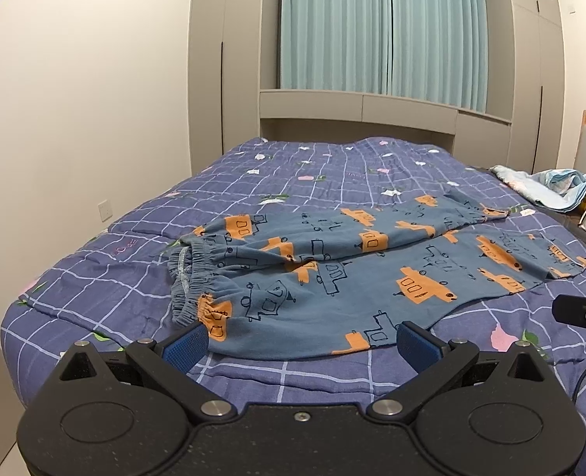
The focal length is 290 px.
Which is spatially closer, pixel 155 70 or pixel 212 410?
pixel 212 410

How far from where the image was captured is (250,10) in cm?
156.5

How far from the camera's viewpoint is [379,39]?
74.78 inches

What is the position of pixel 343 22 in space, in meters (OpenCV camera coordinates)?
(0.390, -1.781, 1.891)

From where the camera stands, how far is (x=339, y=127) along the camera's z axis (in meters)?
1.987

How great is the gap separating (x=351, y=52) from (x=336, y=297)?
2.348 m

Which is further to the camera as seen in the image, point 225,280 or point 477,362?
point 225,280

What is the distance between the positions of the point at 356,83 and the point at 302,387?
2403mm

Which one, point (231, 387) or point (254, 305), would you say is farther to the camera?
point (254, 305)

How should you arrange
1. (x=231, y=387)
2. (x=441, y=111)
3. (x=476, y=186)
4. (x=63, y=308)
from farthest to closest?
(x=441, y=111), (x=476, y=186), (x=63, y=308), (x=231, y=387)

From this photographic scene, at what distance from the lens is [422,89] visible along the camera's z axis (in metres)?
2.007

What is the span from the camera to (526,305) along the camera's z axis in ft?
0.816

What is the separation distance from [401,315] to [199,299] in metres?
0.201

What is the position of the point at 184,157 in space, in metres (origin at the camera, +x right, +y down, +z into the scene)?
(-0.797, -0.597, 1.985)

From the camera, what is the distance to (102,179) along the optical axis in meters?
1.223

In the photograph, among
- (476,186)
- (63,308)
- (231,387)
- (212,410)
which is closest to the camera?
(212,410)

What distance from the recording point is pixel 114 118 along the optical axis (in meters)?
1.224

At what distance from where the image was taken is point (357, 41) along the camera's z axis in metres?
1.943

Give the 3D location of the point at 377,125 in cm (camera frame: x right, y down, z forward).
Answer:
(59.1, -80.0, 189.8)

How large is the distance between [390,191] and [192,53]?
1.915 m

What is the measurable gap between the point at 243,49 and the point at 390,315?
203.9 centimetres

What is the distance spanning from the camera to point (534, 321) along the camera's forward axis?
0.224 metres

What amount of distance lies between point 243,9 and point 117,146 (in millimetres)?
1276
